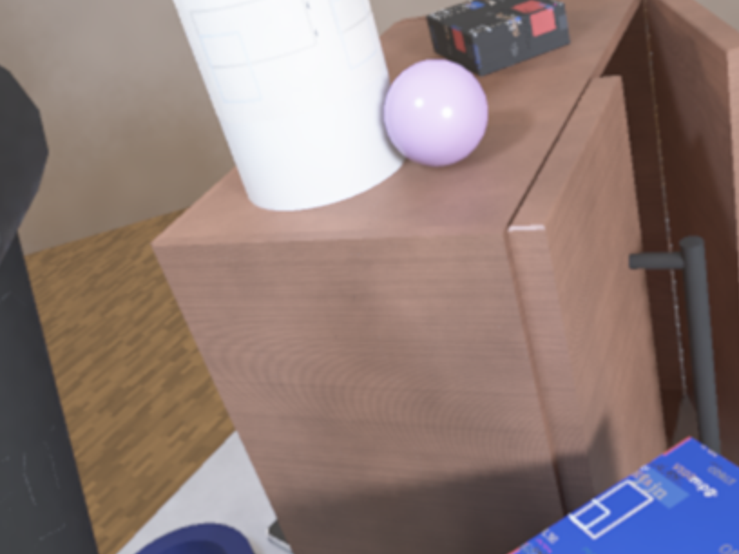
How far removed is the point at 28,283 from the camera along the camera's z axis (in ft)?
0.81

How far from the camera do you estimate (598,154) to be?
38.6 cm

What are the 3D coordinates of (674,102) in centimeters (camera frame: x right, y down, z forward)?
(17.8, -10.2, 52.6)

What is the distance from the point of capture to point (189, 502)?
0.74 metres

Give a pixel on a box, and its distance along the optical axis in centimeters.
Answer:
[499, 29], 46.6 centimeters

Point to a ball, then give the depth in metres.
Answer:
(435, 113), 0.360 metres

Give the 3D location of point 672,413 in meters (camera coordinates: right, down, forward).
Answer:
(0.227, 0.102, 0.661)

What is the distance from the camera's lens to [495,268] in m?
0.33

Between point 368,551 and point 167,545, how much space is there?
260mm

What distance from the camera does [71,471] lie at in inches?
10.58

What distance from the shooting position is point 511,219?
332mm

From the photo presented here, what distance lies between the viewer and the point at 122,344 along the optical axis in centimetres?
276.1

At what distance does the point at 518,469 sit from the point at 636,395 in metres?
0.10

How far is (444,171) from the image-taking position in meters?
0.38
